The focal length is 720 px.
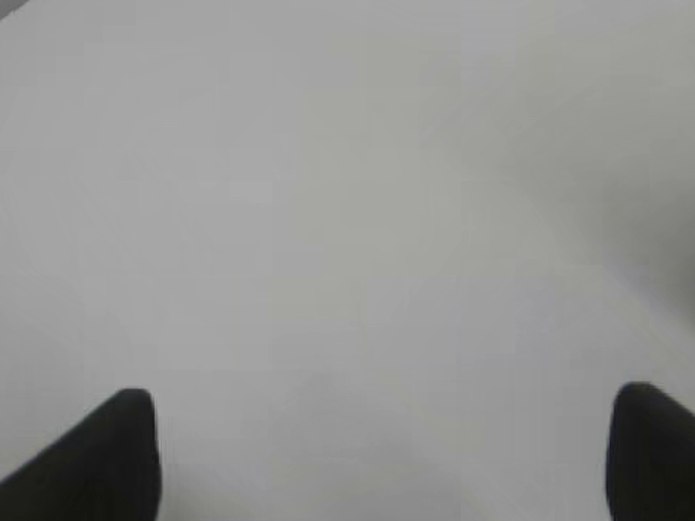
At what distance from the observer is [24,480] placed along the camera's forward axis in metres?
0.092

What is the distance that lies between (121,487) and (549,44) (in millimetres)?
265

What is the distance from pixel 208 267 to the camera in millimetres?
273

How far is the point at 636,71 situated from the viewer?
293 mm

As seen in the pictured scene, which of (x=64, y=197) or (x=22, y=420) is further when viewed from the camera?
(x=64, y=197)

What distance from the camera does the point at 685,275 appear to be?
24.4 cm

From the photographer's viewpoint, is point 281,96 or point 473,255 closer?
point 473,255

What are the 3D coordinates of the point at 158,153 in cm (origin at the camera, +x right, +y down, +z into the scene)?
(-7.9, -4.5, 30.5)

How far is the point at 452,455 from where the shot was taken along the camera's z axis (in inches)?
8.87

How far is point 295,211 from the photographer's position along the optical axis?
28.0cm

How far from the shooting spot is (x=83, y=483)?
0.312ft

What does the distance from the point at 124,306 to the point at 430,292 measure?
112mm

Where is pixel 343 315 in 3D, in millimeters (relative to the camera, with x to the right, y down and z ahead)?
(-1, 19, 255)

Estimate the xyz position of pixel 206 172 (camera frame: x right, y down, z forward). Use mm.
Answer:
(-57, -36, 296)

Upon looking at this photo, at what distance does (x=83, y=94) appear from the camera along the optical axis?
1.081 ft

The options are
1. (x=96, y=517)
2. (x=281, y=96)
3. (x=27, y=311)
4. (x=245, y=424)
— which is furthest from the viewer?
(x=281, y=96)

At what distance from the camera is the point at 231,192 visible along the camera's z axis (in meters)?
0.289

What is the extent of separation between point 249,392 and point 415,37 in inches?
6.85

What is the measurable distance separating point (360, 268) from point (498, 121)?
0.281ft

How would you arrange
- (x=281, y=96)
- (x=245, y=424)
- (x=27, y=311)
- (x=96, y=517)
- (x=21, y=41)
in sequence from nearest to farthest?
(x=96, y=517) → (x=245, y=424) → (x=27, y=311) → (x=281, y=96) → (x=21, y=41)

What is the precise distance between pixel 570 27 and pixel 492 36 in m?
0.034

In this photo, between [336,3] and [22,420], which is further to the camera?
[336,3]

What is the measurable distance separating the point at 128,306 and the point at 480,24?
0.192 metres
